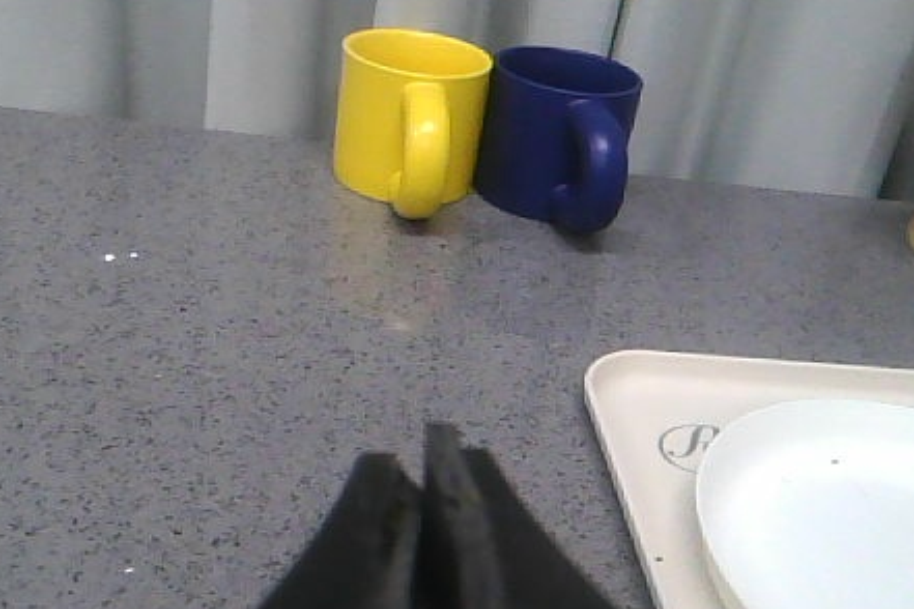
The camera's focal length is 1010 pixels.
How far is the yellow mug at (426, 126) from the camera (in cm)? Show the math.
Real size: about 8.4 cm
Edges: (337, 111), (478, 135)
Apparent size = sqrt((478 - 337)^2 + (135 - 111)^2) = 143 px
Depth = focal length * real size / apparent size = 1010 * 8.4 / 143 = 59.3 cm
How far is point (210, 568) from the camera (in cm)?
33.1
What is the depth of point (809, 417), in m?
0.426
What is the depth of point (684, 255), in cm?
58.7
